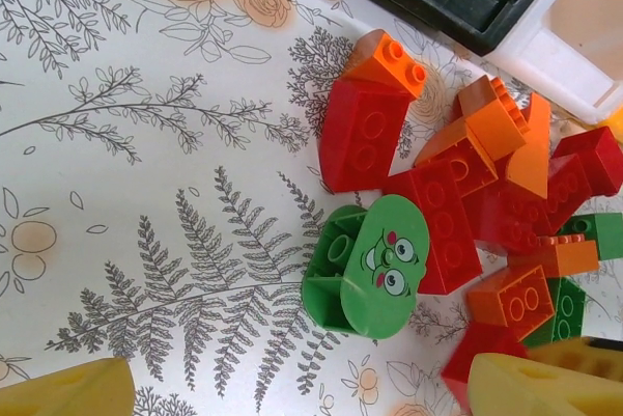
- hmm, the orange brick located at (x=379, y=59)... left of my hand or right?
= right
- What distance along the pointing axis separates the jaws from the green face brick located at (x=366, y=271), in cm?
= 7.0
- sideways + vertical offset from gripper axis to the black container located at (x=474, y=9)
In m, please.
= 0.092 to the right, then 0.082 up
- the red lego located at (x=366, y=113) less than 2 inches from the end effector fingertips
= No.
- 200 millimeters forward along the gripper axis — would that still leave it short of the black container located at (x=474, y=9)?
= No.
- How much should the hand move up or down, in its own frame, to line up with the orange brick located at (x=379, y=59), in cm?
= 6.0 up
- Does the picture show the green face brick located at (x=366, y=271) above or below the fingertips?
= Above.
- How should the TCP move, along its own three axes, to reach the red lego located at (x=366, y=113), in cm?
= 2.9 to the right, then 3.9 up, then 11.2 forward
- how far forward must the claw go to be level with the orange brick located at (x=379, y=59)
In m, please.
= 0.130
